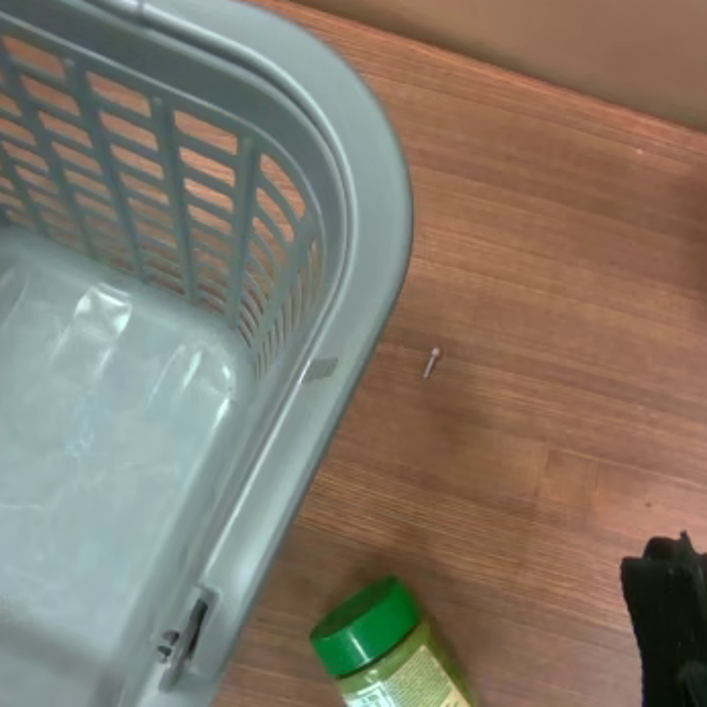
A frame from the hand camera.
Question: Give the lateral move that would center the gripper on the grey basket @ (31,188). Tell me briefly.
Answer: About 0.152 meters to the left.

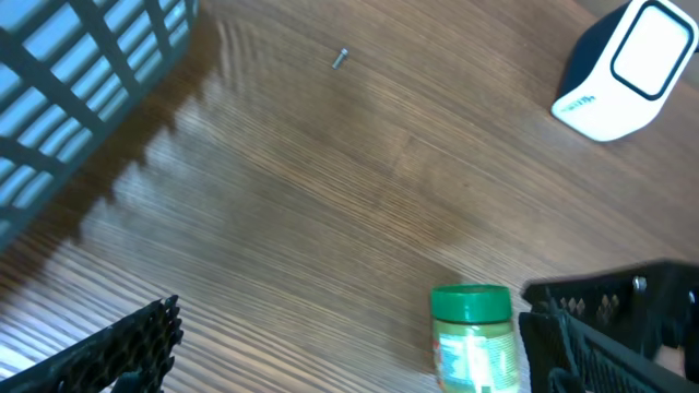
Question: Give the lateral move that would center the gripper on the grey basket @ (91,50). Tell me briefly.
Answer: About 0.132 meters to the left.

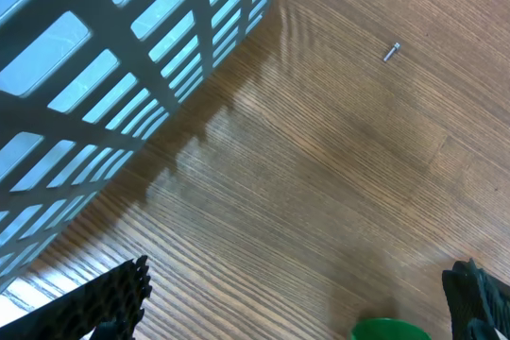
Question: Give the lateral move that would center the gripper on the grey basket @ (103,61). Tell me briefly.
Answer: About 0.063 meters to the left.

